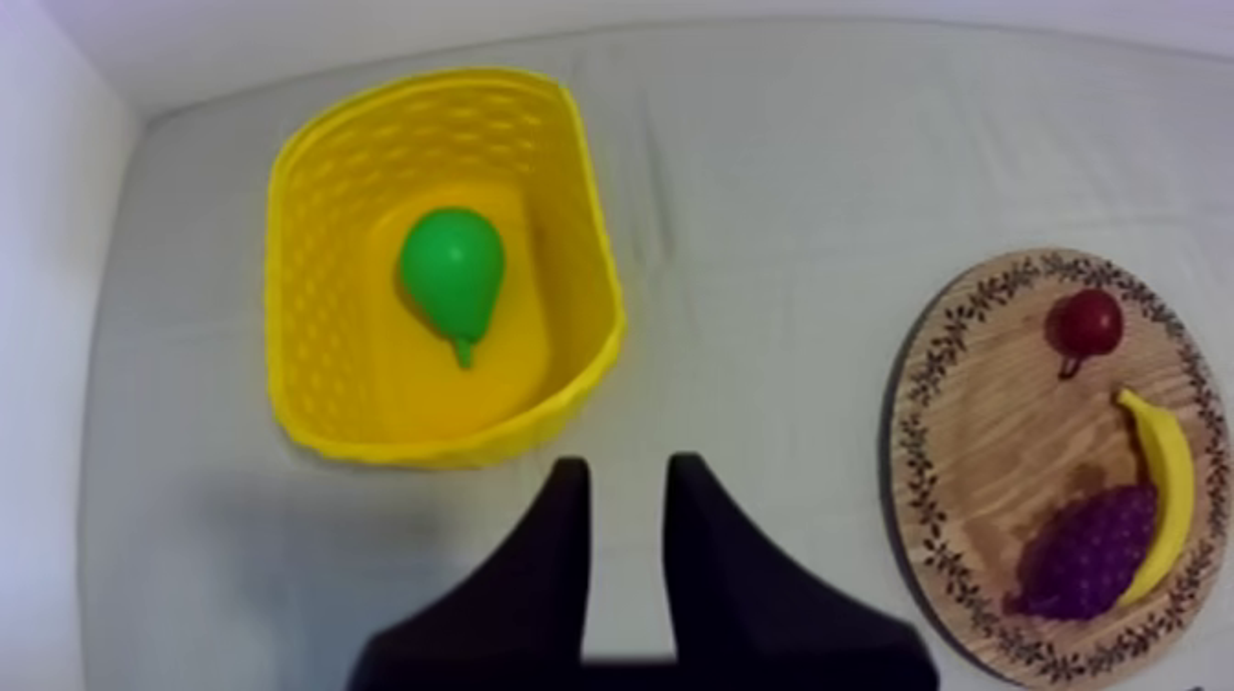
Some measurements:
The wooden board or the cloth, farther from camera?
A. the cloth
B. the wooden board
Answer: A
How far should the jaws open to grab the pear?
A. 1.6cm
B. 3.2cm
C. 6.5cm
Answer: C
